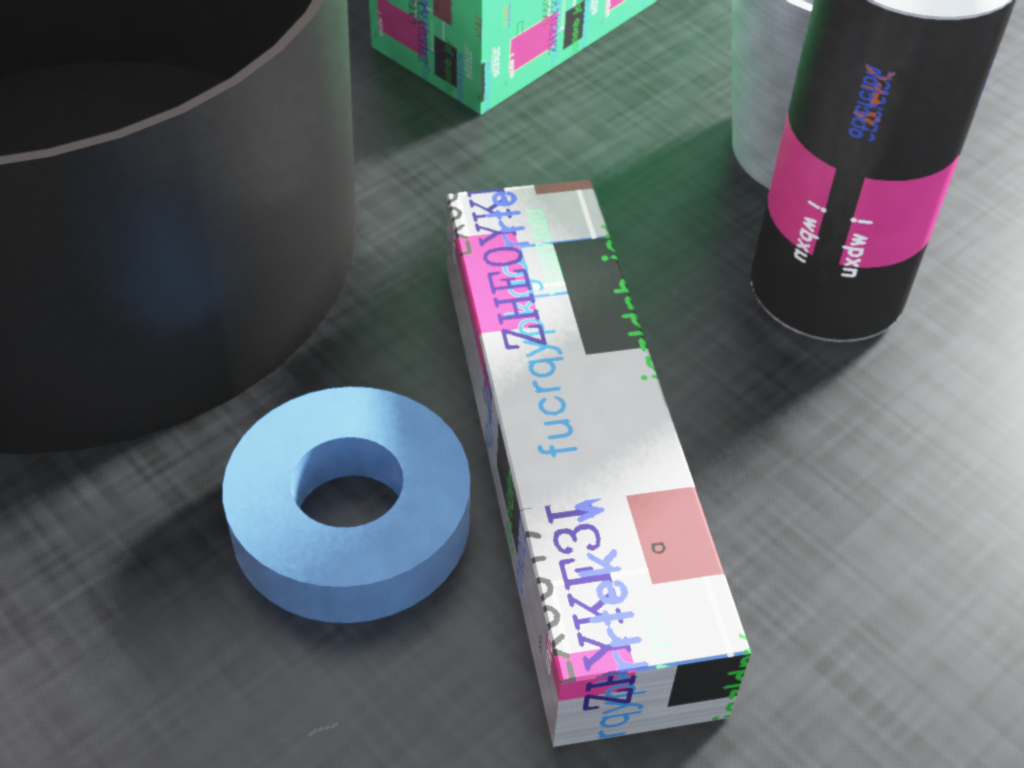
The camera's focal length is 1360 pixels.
Of point x=414, y=114 and the box located at x=588, y=471, which is a longer way from the camera?
(1) the box located at x=588, y=471
(2) point x=414, y=114
(2) point x=414, y=114

depth from camera for point x=556, y=453
(1) 66 centimetres
(2) 117 centimetres
(3) 37 centimetres
(3) 37 centimetres

Which is nearer in depth, point x=440, y=261 or point x=237, y=728?
(1) point x=440, y=261
(2) point x=237, y=728
(2) point x=237, y=728

I want to know how far point x=330, y=614 is from the camera.
(1) 58 centimetres
(2) 38 centimetres
(2) 38 centimetres

Find the depth of point x=713, y=604.
(1) 11 centimetres
(2) 34 centimetres
(3) 19 centimetres
(2) 34 centimetres

